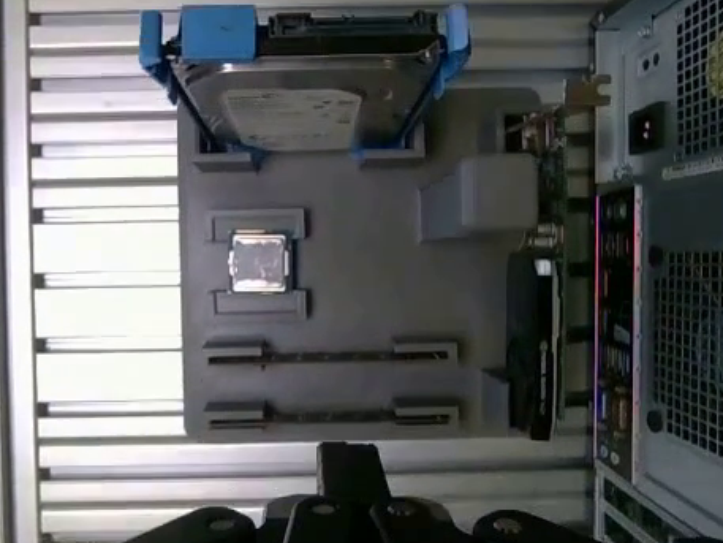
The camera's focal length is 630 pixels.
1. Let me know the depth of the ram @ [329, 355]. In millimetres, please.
Roughly 368 millimetres from the viewpoint.
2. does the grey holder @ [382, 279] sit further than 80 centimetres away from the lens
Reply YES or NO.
NO.
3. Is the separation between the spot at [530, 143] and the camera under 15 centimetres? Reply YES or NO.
NO.
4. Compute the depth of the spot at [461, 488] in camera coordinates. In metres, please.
Somewhere near 0.386 metres.
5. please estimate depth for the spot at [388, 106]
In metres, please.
Looks like 0.280 metres.
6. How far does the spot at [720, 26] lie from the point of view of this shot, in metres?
0.295 metres.
